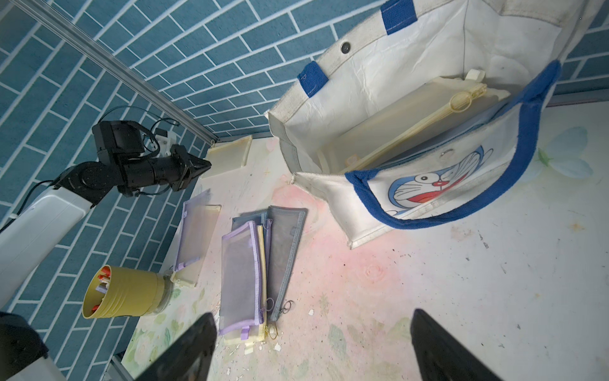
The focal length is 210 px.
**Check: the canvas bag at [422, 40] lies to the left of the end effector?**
No.

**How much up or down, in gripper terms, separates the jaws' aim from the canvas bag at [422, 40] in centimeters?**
up by 14

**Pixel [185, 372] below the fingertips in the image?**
Yes.

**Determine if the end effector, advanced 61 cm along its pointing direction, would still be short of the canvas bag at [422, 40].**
No.

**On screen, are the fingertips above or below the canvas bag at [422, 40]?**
Below.

